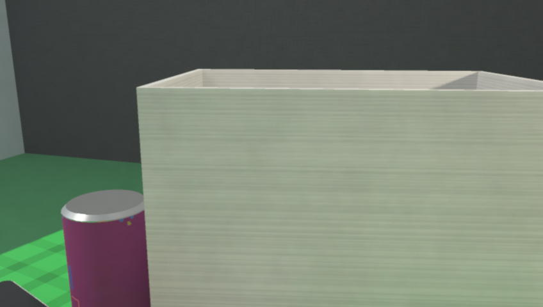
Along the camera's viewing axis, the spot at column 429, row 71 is 47.7 cm out.
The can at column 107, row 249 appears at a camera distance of 38.1 cm.
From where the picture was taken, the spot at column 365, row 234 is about 31.6 cm away.
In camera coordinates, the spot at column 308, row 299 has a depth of 33.0 cm.
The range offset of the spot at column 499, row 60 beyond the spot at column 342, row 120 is 215.6 cm.
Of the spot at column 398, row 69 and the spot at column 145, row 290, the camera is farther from the spot at column 398, row 69.
